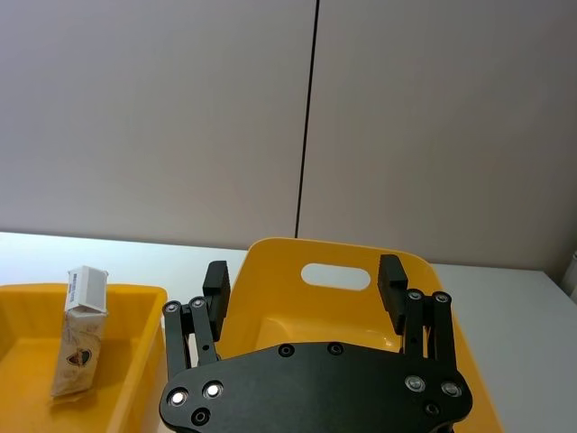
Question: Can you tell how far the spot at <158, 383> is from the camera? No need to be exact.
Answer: About 36 cm

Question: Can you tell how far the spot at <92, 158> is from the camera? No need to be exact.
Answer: About 51 cm

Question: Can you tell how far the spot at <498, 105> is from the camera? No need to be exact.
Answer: About 44 cm

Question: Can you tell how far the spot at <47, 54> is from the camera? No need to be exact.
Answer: About 44 cm

